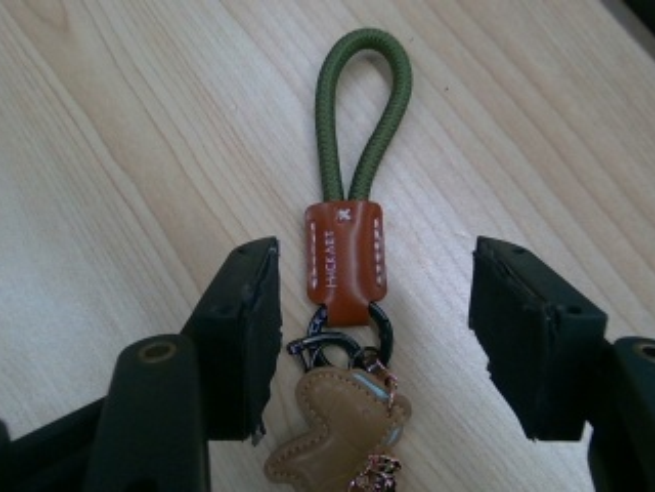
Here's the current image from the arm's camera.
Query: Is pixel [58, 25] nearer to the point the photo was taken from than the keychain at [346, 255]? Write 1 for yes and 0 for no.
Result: 0
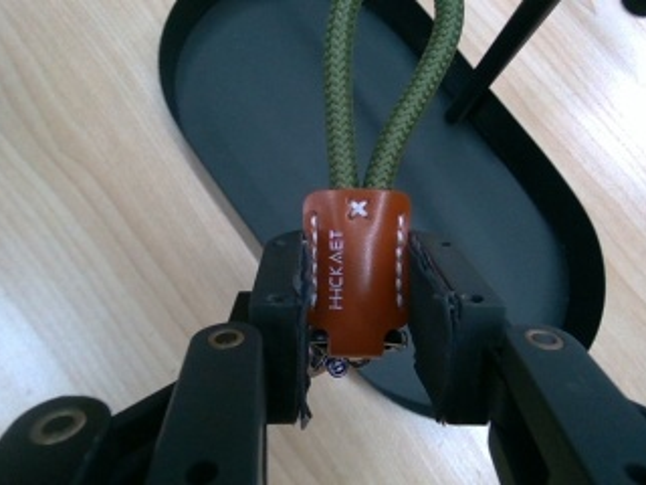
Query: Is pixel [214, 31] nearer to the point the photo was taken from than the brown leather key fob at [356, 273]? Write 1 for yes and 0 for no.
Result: 0
